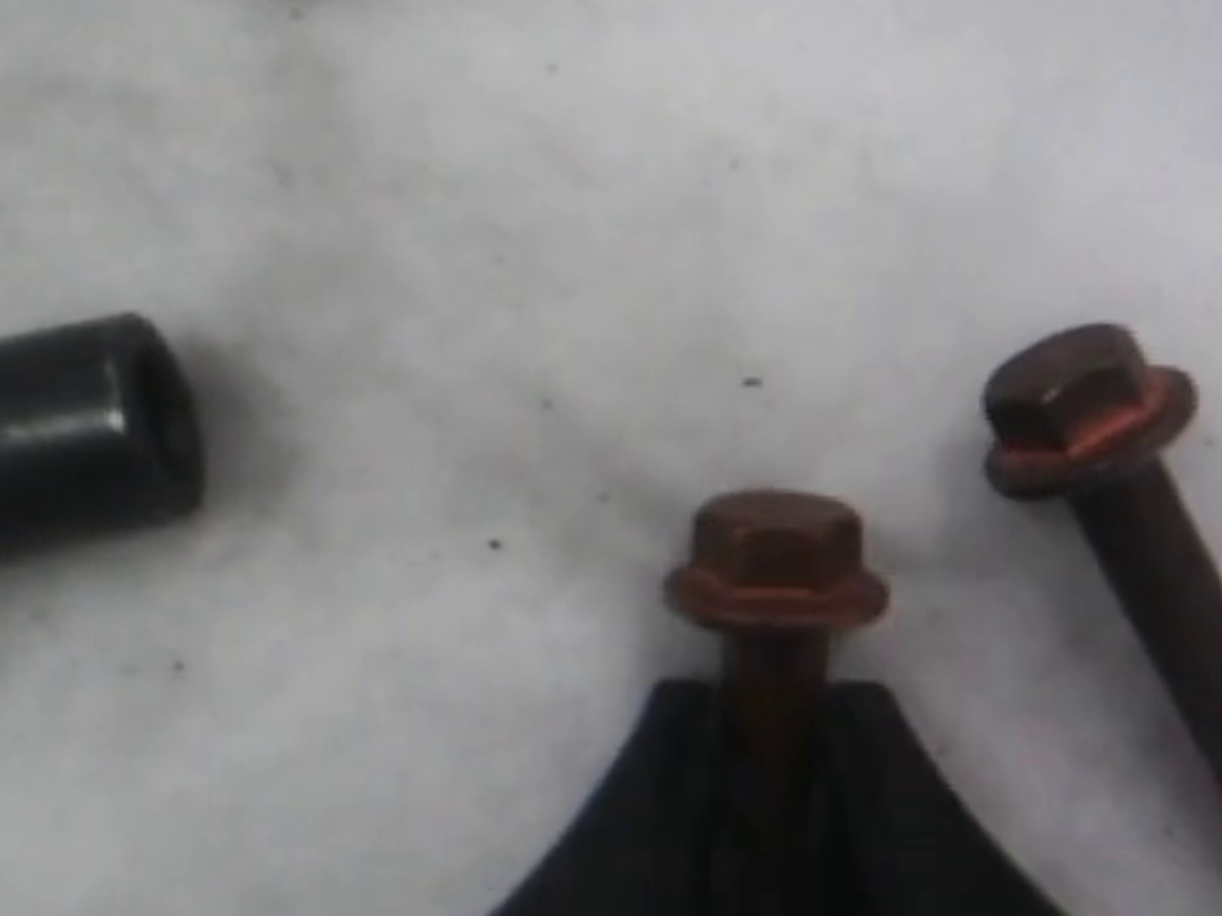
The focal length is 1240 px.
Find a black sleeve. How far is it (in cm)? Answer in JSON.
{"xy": [69, 439], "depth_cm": 9.4}
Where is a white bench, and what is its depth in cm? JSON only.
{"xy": [724, 183], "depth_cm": 11.6}
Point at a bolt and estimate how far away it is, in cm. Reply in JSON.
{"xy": [775, 568], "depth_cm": 10.7}
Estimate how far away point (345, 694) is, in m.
0.11
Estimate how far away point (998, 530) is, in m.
0.12
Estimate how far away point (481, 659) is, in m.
0.12
